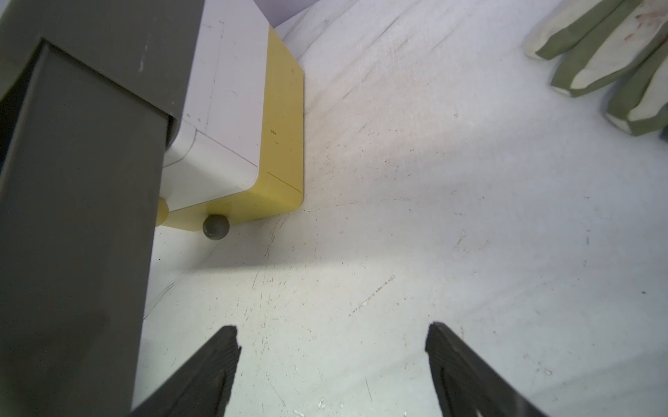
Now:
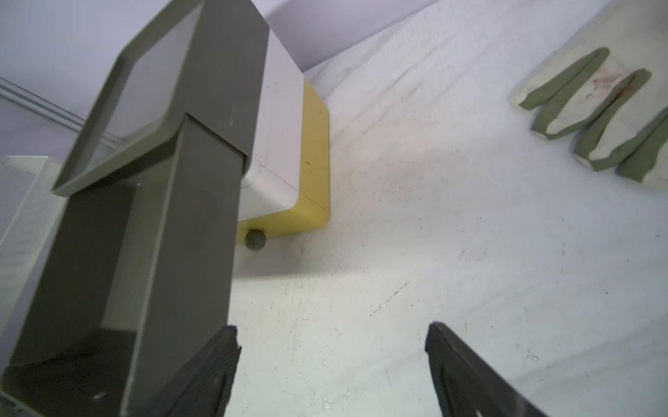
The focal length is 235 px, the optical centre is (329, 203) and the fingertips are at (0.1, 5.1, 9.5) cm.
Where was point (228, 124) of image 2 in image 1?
[137, 69]
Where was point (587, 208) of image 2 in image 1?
[621, 183]
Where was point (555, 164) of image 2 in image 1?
[580, 127]
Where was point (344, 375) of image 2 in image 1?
[319, 385]
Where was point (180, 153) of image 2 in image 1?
[33, 95]
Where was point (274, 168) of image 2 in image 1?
[221, 136]
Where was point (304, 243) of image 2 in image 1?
[275, 229]
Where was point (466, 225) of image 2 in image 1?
[465, 207]
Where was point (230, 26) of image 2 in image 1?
out of view
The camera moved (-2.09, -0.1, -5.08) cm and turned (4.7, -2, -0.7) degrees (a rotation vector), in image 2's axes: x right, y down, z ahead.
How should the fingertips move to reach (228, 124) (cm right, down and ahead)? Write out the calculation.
In image 1: (137, 69)
Lens distortion: small
Corrected for the turn = (137, 69) rotated by (-4.7, 2, 0.7) degrees = (159, 94)
Shift in x = 159 - 228 = -69 px
Pixels from centre = 159 - 329 = -170 px
Depth = (focal length × move right - pixels from centre × move ahead) / shift = (235 × (-2.09) - (-170) × (-5.08)) / (-69) = (-491.15 - 863.6) / (-69) = -1354.75 / (-69) = 19.6 cm
Right of the camera ≈ -8.5 cm
Down from the camera ≈ -6.2 cm
Offset = (right, down, depth) - fingertips = (-8.5, -6.2, 19.6) - (0.1, 5.1, 9.5) = (-8.6, -11.3, 10.1) cm
Between the fingers? no
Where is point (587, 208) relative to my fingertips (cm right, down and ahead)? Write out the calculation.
In image 1: (621, 183)
Lens distortion: small
Corrected for the turn = (621, 183) rotated by (-4.7, 2, 0.7) degrees = (642, 206)
Shift in x = 642 - 587 = 55 px
Pixels from centre = 642 - 329 = 313 px
Depth = (focal length × move right - pixels from centre × move ahead) / shift = (235 × (-2.09) - 313 × (-5.08)) / 55 = (-491.15 - (-1590.04)) / 55 = 1098.89 / 55 = 20.0 cm
Right of the camera = (x - centre x) × depth / focal length = (587 - 329) × 20.0 / 235 = 22.0 cm
Down from the camera = (y - centre y) × depth / focal length = (208 - 203) × 20.0 / 235 = 0.4 cm
Offset = (right, down, depth) - fingertips = (22.0, 0.4, 20.0) - (0.1, 5.1, 9.5) = (21.9, -4.7, 10.5) cm
Between the fingers? no
